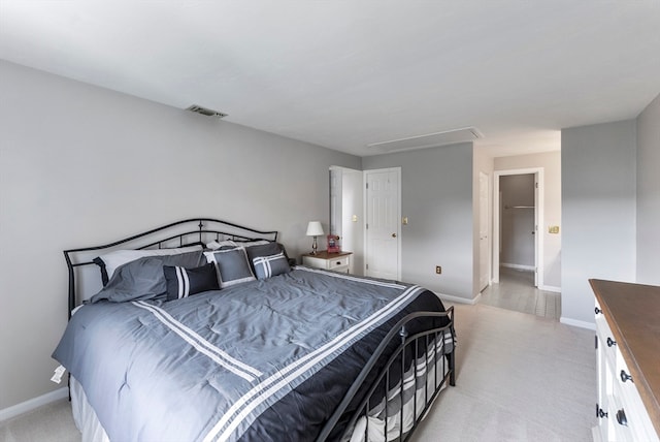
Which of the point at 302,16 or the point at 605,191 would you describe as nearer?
the point at 302,16

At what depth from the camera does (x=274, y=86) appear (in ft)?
7.66

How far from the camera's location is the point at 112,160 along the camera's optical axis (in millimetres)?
2406

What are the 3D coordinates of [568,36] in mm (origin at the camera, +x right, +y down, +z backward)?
(1383, -1067, -1664)

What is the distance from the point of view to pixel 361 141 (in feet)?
13.8

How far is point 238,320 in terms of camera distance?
69.5 inches

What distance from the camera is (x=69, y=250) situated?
2.19 metres

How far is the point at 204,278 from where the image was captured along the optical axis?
92.5 inches

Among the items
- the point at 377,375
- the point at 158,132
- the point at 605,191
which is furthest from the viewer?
the point at 605,191

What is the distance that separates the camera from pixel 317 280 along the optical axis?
2.73 m

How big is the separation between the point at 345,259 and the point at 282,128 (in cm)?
205

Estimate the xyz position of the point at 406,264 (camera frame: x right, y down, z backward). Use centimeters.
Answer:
(130, 74, -486)

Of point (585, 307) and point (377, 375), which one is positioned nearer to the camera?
point (377, 375)

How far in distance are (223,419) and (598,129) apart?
14.6 ft

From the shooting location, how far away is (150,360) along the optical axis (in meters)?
1.30

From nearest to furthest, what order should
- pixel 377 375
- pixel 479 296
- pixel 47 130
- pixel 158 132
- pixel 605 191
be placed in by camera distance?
1. pixel 377 375
2. pixel 47 130
3. pixel 158 132
4. pixel 605 191
5. pixel 479 296

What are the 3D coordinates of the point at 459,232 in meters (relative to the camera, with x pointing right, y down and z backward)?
(1.92, 0.18, -4.25)

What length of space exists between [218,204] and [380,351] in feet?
8.11

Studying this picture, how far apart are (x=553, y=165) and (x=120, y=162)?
6.00 meters

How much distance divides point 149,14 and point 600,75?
3022mm

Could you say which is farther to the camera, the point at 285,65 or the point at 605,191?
the point at 605,191

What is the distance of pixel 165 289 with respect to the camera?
2.19 m

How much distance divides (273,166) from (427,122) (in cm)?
196
